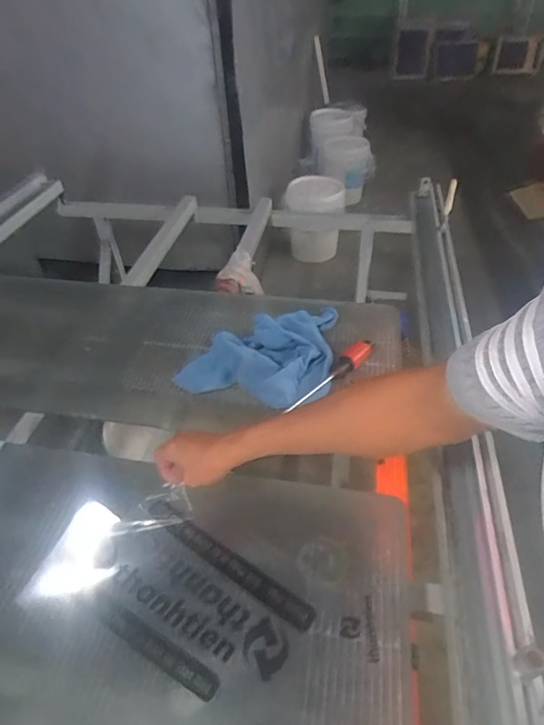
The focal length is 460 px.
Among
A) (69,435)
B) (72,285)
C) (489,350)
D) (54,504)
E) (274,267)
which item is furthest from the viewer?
(274,267)

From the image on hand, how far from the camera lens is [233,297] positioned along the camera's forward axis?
1.04m

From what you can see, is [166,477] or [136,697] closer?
[136,697]

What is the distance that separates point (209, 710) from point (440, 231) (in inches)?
42.52

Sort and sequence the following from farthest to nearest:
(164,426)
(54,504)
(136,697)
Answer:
(164,426) > (54,504) > (136,697)

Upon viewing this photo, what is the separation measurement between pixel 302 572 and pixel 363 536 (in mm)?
97

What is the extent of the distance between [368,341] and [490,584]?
45.3 cm

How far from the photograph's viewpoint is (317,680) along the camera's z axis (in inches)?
19.93

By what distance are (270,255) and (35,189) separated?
3.806 ft

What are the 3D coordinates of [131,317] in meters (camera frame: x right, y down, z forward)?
(-0.298, -0.096, 0.963)

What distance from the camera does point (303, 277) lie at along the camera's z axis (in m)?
2.43

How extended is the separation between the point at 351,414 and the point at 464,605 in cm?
29.2

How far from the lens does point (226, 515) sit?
65.9cm

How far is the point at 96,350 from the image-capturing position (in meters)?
0.91

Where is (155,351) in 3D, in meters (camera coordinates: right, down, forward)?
(-0.233, -0.022, 0.909)

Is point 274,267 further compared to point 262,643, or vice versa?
point 274,267

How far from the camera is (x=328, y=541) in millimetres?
619

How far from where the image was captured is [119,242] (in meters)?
1.69

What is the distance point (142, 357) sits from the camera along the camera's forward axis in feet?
2.94

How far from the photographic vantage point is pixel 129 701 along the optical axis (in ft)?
1.63

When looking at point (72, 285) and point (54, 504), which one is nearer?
point (54, 504)

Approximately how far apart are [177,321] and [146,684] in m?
0.64

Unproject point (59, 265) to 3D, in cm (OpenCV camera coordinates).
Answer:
(-107.4, -48.9, 230.4)
